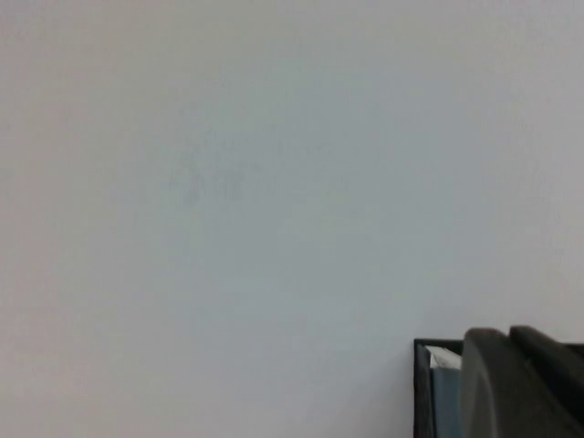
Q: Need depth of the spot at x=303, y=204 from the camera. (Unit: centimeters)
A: approx. 60.2 cm
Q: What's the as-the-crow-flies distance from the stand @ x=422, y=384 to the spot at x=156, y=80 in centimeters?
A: approx. 43.0 cm
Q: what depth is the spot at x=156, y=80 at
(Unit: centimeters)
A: approx. 61.2 cm
